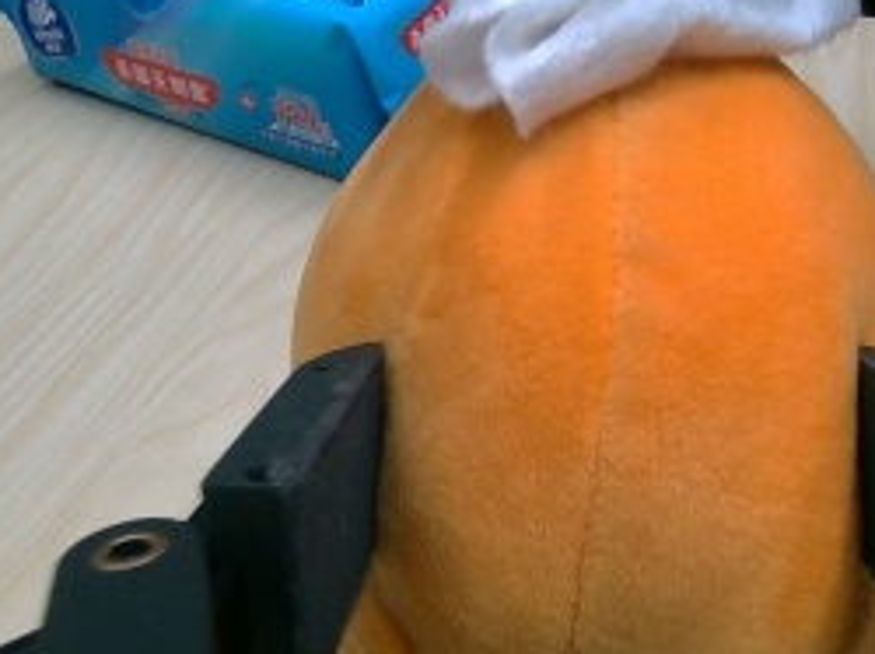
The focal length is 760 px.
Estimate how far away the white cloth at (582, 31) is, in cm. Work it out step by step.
Real size ~ 5.2 cm
Edge pixels: (428, 31), (831, 31)
Size in the image = 831 - 428 = 403 px
Depth = focal length * real size / size in the image = 760 * 5.2 / 403 = 9.8 cm
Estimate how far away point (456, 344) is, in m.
0.081
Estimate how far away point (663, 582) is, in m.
0.073
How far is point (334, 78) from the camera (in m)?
0.251
